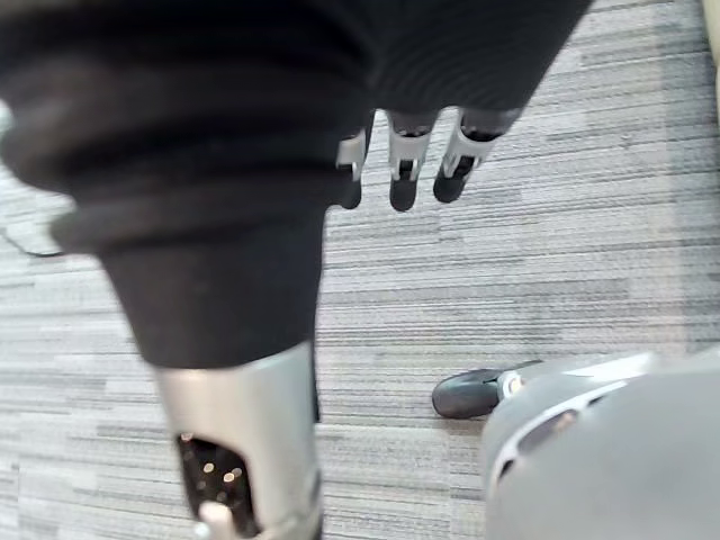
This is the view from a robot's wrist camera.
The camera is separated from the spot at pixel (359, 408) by fifty-eight centimetres.
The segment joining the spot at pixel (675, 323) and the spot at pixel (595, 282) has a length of eleven centimetres.
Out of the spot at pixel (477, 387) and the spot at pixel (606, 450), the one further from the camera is the spot at pixel (477, 387).
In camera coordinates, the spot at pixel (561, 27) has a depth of six centimetres.
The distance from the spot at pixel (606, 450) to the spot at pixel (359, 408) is forty-eight centimetres.
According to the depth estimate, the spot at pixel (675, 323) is forty-seven centimetres from the camera.
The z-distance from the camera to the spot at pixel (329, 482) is fifty-eight centimetres.
